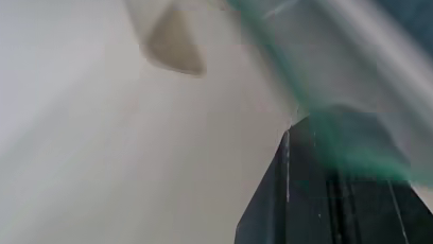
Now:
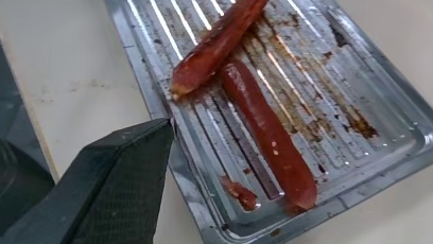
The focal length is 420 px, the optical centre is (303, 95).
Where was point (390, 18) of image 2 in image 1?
hidden
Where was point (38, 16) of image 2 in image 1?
out of view
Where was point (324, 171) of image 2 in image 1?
out of view
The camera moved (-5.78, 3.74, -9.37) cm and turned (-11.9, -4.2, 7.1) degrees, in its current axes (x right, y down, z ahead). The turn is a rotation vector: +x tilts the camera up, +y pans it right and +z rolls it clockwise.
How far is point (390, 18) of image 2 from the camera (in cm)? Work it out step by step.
Match in image 1: hidden, so can't triangulate
Depth by eye ~ 31.9 cm
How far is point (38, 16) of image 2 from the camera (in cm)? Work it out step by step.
Match in image 1: out of view, so can't triangulate
Depth by eye ~ 26.8 cm
